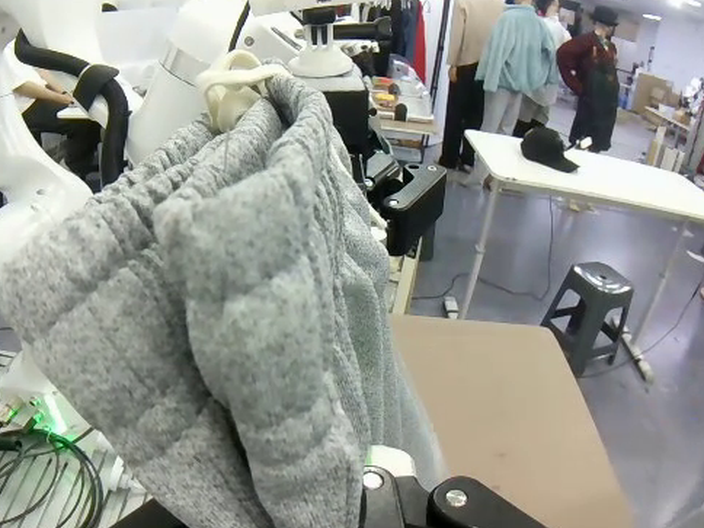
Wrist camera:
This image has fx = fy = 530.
Question: What's the camera depth reading for the spot at pixel <690, 2>? Use a full sentence.
Answer: The picture puts the spot at pixel <690, 2> at a depth of 4.96 m.

Question: Which of the spot at pixel <504, 470> or the spot at pixel <591, 172> is the shorter distance from the camera? Use a full sentence.
Answer: The nearer to the camera, of the spot at pixel <504, 470> and the spot at pixel <591, 172>, is the spot at pixel <504, 470>.

Question: What's the range from the camera to the spot at pixel <666, 425>? Tell me briefly.
Answer: The spot at pixel <666, 425> sits 1.95 m from the camera.

Question: Along the viewing direction, how far away is the spot at pixel <512, 73>? Use a full sentence.
Answer: The distance between the lens and the spot at pixel <512, 73> is 3.56 m.

Question: Tell which is farther away: the spot at pixel <552, 13> or the spot at pixel <10, 422>. Use a full sentence.
Answer: Out of the spot at pixel <552, 13> and the spot at pixel <10, 422>, the one further from the camera is the spot at pixel <552, 13>.

